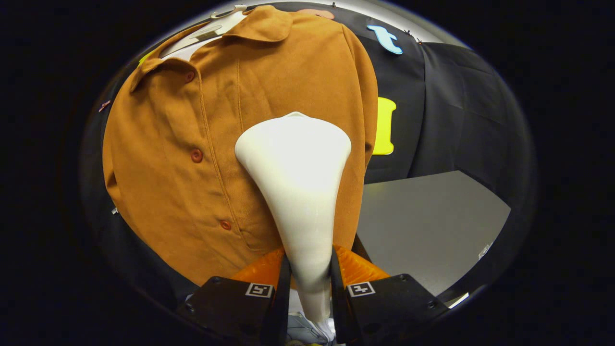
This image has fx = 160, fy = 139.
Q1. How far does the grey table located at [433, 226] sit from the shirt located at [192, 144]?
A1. 37.7 cm

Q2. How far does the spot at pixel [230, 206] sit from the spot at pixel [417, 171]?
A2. 113.1 cm

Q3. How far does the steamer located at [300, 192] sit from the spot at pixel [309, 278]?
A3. 8.2 cm

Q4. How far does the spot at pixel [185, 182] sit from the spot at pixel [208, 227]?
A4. 7.0 cm

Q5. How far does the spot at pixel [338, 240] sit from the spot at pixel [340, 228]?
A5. 2.7 cm

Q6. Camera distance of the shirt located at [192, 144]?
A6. 11.7 cm

